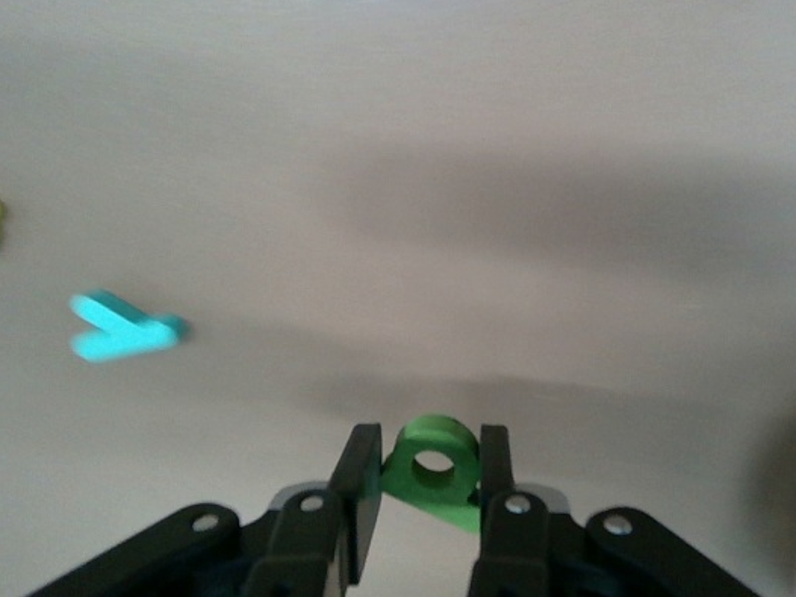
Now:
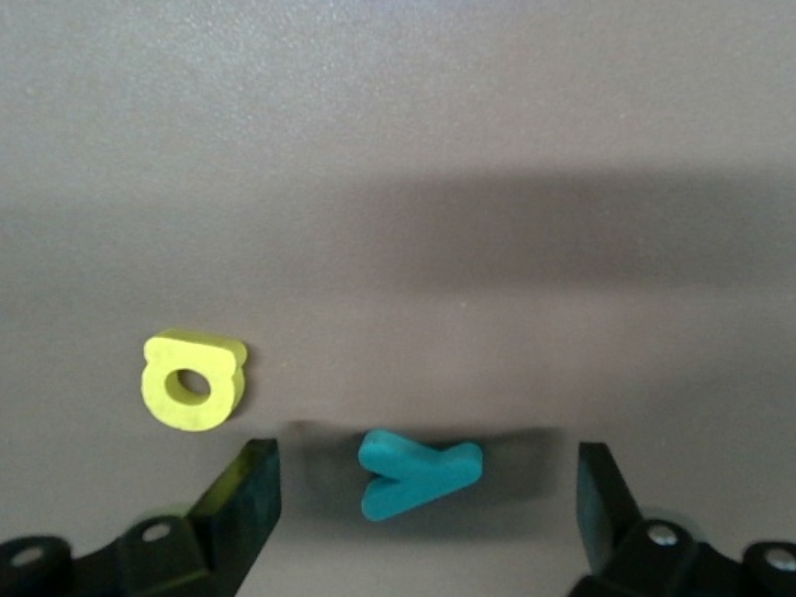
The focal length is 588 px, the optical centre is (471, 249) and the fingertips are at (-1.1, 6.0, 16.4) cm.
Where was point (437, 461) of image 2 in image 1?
[139, 323]
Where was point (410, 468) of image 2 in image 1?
[116, 324]
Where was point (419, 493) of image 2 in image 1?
[119, 343]
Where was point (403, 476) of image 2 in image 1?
[109, 328]
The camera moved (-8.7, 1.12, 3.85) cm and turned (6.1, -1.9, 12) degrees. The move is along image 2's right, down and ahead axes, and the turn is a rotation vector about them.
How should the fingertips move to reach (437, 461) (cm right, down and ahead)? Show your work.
In image 1: (139, 323)
Lens distortion: small
Corrected for the turn = (139, 323) rotated by (-6.1, 1.9, -12) degrees = (185, 452)
Parallax in x = 185 − 437 = -252 px
Pixels from centre = 185 − 471 = -286 px
Depth = (focal length × move right − pixels from centre × move ahead) / parallax = (588 × (-8.7) − (-286) × 3.85) / (-252) = (-5115.6 − (-1101.1)) / (-252) = -4014.5 / (-252) = 15.9 cm
Right of the camera = (x − centre x) × depth / focal length = (437 − 471) × 15.9 / 588 = -0.9 cm
Down from the camera = (y − centre y) × depth / focal length = (461 − 249) × 15.9 / 588 = 5.7 cm
Offset = (right, down, depth) − fingertips = (-0.9, 5.7, 15.9) − (-1.1, 6.0, 16.4) = (0.2, -0.3, -0.5) cm
Would the fingertips close on that exact spot? yes
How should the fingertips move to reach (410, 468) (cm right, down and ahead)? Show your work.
In image 1: (116, 324)
Lens distortion: small
Corrected for the turn = (116, 324) rotated by (-6.1, 1.9, -12) degrees = (163, 458)
Parallax in x = 163 − 410 = -247 px
Pixels from centre = 163 − 471 = -308 px
Depth = (focal length × move right − pixels from centre × move ahead) / parallax = (588 × (-8.7) − (-308) × 3.85) / (-247) = (-5115.6 − (-1185.8)) / (-247) = -3929.8 / (-247) = 15.9 cm
Right of the camera = (x − centre x) × depth / focal length = (410 − 471) × 15.9 / 588 = -1.6 cm
Down from the camera = (y − centre y) × depth / focal length = (468 − 249) × 15.9 / 588 = 5.9 cm
Offset = (right, down, depth) − fingertips = (-1.6, 5.9, 15.9) − (-1.1, 6.0, 16.4) = (-0.5, -0.1, -0.5) cm
Would the fingertips close on that exact spot? yes
